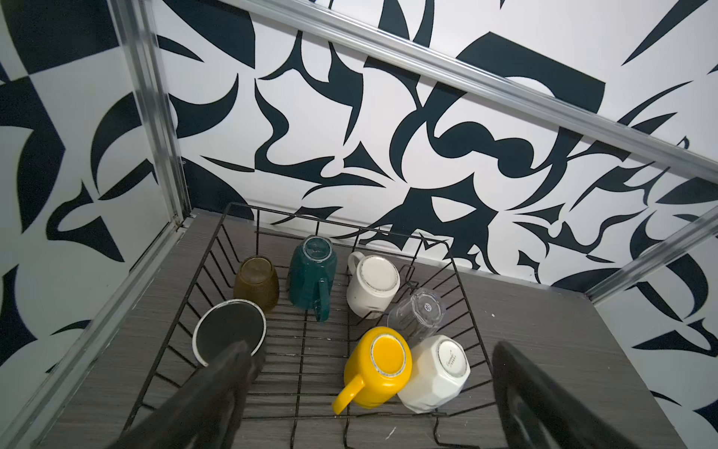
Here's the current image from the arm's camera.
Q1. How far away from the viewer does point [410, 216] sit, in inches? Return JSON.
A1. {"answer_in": 24.4}

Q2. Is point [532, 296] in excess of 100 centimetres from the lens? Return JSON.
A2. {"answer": false}

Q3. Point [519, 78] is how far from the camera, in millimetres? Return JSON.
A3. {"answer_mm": 420}

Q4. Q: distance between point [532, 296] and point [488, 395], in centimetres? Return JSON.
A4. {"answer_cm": 35.6}

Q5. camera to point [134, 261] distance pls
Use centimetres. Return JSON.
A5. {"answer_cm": 48.4}

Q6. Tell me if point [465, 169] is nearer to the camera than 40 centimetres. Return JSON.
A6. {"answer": false}

